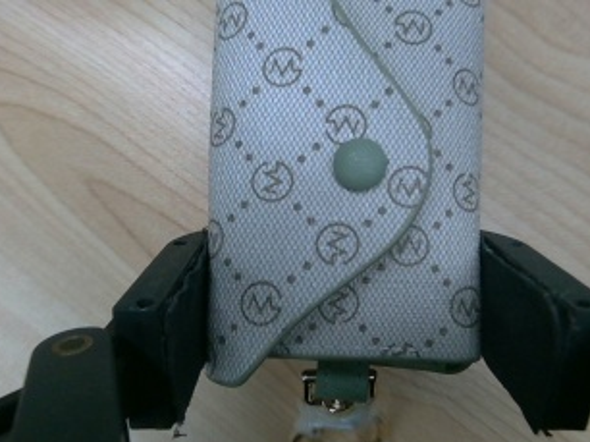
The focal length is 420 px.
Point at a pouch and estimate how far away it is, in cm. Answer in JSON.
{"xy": [346, 182], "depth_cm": 8.2}
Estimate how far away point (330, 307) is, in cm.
8.5
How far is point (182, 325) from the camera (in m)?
0.074
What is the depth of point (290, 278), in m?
0.083
